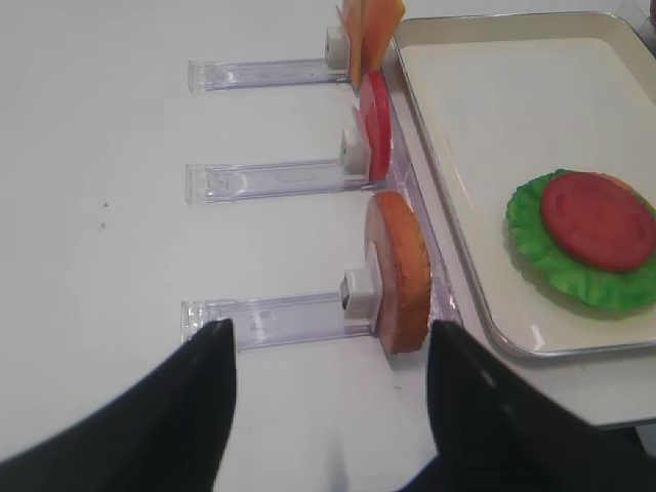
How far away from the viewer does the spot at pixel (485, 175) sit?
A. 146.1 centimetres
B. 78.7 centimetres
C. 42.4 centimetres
C
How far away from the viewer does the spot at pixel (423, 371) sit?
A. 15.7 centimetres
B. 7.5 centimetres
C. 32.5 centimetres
C
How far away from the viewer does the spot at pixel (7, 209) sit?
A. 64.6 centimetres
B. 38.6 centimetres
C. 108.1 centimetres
B
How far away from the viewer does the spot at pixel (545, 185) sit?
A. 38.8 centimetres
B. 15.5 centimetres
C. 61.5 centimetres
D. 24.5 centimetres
A
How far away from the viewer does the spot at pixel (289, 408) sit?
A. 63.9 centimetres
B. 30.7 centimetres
B
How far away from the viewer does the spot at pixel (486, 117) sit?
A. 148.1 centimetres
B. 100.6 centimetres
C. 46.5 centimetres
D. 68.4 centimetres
C
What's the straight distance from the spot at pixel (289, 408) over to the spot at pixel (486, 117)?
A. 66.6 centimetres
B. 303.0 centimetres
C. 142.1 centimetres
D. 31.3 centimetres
D
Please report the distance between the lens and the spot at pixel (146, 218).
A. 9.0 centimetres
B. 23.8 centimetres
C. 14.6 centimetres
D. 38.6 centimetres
D
